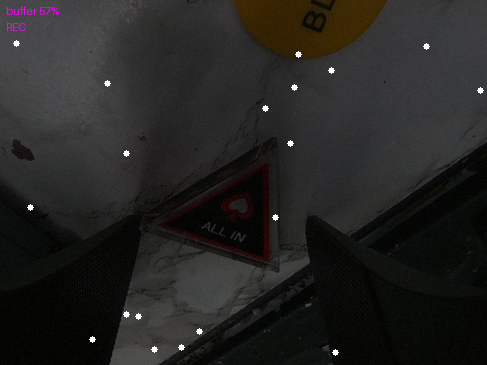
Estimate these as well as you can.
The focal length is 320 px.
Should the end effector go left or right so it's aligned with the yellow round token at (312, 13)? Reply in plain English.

Hmm, right.

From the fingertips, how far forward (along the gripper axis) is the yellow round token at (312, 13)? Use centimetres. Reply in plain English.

Approx. 2.3 centimeters.

